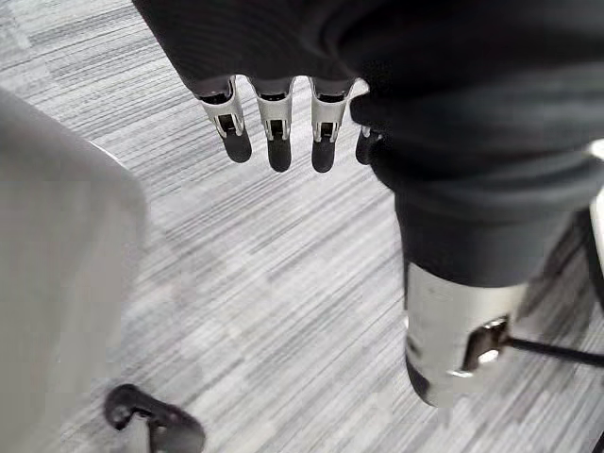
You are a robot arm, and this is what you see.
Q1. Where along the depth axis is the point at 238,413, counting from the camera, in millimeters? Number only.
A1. 570

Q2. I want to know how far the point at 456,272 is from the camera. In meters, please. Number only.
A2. 0.074

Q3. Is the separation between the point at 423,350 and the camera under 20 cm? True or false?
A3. true

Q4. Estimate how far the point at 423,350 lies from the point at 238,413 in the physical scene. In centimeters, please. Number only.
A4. 59.9

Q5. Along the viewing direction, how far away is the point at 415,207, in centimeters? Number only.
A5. 7.0

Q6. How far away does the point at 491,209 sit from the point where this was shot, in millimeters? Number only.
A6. 62

